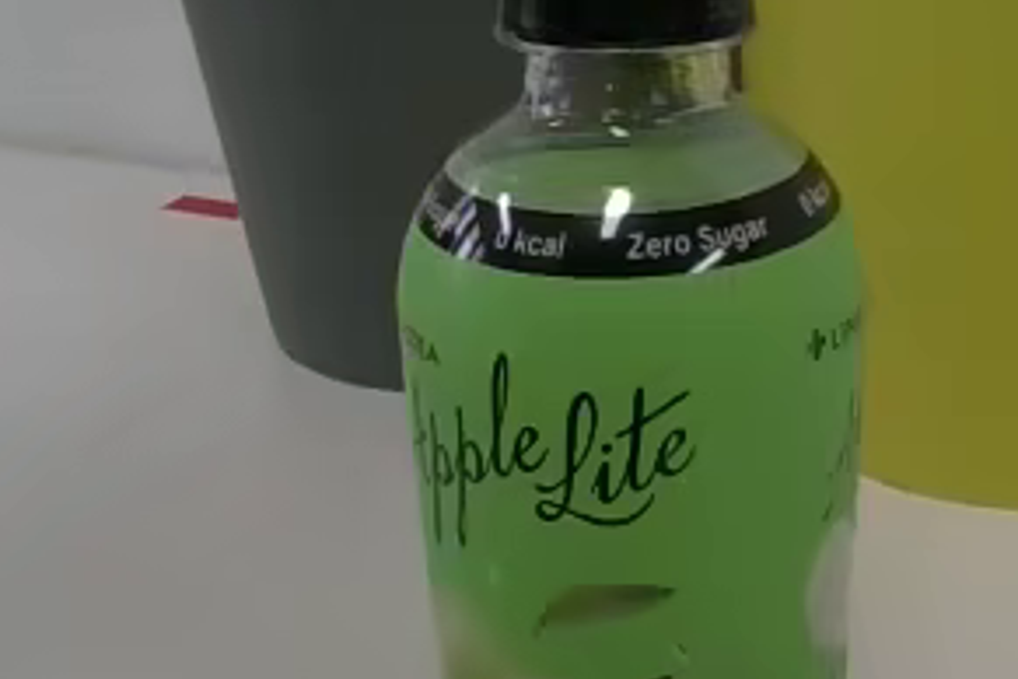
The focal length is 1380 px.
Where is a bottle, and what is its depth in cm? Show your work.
Position in the image: (634, 537)
Opposite edges: (421, 502), (855, 502)
Size in pixels = 855 - 421 = 434 px
Physical size: about 5.9 cm
Distance from the camera = focal length * physical size / size in pixels = 1380 * 5.9 / 434 = 18.8 cm
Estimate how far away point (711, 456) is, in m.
0.17
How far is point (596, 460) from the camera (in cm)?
16.7
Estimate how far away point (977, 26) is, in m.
0.34
